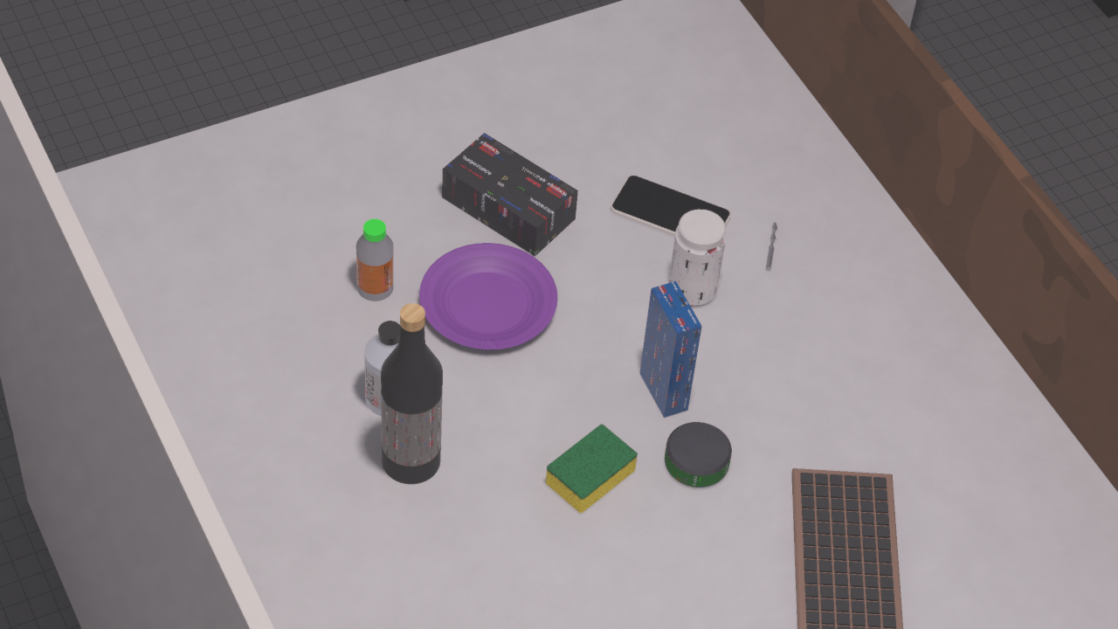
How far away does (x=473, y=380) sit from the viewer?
3.036 metres

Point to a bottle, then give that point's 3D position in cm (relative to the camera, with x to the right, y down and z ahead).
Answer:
(411, 404), at (-18.0, 10.9, 279.2)

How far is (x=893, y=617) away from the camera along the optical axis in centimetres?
281.9

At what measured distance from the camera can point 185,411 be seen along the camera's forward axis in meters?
2.977

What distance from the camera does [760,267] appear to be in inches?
125.55

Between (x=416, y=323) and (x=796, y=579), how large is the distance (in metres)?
0.585

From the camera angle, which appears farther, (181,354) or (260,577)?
(181,354)

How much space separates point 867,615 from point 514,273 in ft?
2.291

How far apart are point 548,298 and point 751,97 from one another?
51.4cm

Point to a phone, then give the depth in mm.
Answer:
(659, 204), 3242 mm

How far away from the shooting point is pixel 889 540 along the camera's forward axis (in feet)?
9.484

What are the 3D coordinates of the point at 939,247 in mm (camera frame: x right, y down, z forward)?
(534, -94, 3206)

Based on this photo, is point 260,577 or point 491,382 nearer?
point 260,577

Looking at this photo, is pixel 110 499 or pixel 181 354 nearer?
pixel 110 499

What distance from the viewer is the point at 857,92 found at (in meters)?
3.280

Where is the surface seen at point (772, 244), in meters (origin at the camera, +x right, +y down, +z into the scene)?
(0.300, -0.099, 3.210)

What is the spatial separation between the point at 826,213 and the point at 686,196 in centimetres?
20.1

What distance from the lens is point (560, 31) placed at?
346.5 cm

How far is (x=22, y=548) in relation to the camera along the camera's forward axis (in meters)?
3.713
